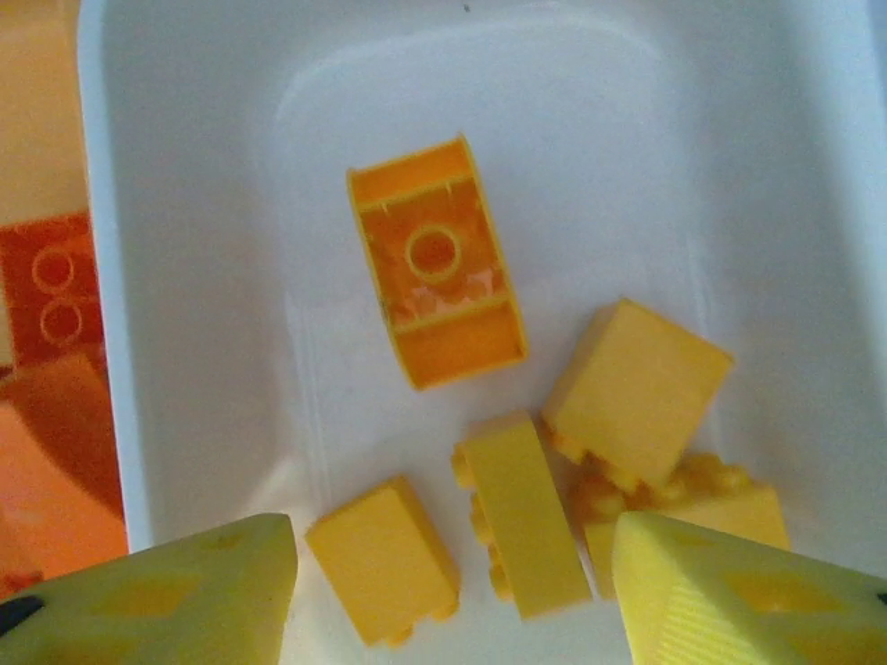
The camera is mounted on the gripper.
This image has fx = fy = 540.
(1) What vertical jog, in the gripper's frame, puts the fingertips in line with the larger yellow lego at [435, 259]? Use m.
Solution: Up: 0.030m.
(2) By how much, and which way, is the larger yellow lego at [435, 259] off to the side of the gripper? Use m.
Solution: Left: 0.004m.
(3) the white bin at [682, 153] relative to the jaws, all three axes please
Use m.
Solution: Right: 0.072m, then up: 0.050m, then forward: 0.109m.
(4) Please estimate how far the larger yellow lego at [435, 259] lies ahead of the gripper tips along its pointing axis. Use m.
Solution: 0.060m.
